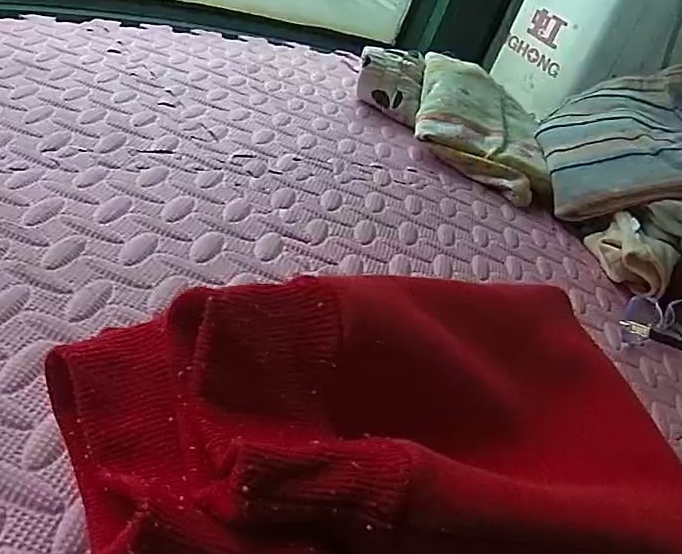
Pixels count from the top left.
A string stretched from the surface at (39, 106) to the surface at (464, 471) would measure 15.1 in.
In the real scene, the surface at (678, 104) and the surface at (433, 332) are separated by 22.8 in, point to point.
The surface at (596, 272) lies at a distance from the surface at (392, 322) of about 15.9 in.
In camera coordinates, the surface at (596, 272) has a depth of 22.9 in.
